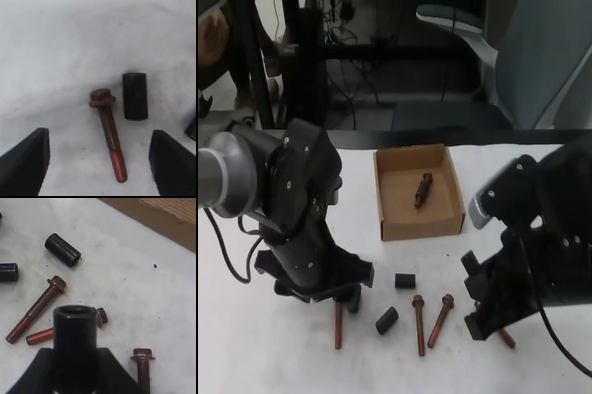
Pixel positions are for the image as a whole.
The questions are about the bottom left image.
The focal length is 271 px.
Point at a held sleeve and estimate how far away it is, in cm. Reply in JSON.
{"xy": [75, 349], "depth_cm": 10.3}
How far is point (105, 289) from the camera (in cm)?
26.3
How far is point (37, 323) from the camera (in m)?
0.25
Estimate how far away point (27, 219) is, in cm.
28.6
